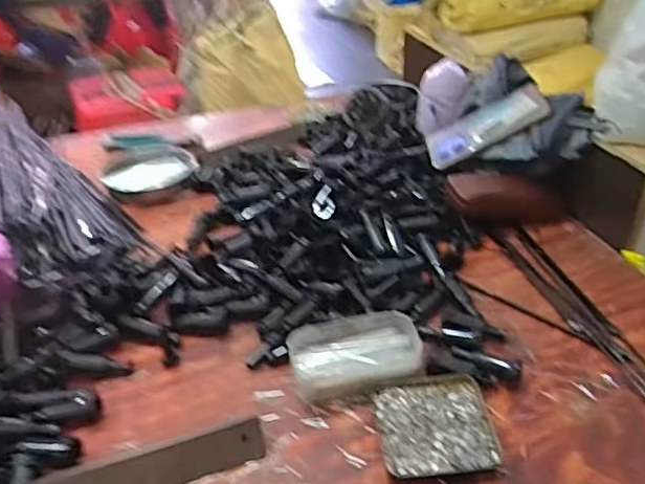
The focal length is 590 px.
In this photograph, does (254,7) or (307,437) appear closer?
(307,437)

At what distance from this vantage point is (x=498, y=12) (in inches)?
74.33

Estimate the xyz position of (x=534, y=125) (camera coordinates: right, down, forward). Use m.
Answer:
(0.260, -0.143, 0.709)

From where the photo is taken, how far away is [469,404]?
0.510 m

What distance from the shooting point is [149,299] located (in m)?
0.631

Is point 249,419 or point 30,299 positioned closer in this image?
point 249,419

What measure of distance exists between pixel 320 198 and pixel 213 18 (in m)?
1.432

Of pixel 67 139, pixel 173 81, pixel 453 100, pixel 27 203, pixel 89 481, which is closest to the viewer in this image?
pixel 89 481

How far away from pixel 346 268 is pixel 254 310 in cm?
10.9

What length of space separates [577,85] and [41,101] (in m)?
2.097

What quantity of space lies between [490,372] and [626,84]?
56.48 inches

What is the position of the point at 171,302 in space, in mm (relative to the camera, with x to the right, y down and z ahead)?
(-160, 64, 633)

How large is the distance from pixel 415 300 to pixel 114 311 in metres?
0.306

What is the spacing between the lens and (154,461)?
1.572 ft

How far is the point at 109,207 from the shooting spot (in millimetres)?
808

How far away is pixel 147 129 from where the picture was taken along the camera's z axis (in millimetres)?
1021

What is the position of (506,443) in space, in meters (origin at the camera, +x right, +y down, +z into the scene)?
(0.152, 0.167, 0.480)

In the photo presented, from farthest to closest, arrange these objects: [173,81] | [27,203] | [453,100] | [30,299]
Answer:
[173,81], [453,100], [27,203], [30,299]

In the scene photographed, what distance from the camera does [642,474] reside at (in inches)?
17.68

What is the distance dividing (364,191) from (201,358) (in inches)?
11.09

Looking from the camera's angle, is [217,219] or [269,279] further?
[217,219]

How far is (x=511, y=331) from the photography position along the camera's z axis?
0.582 meters

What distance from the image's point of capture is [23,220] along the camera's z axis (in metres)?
0.713
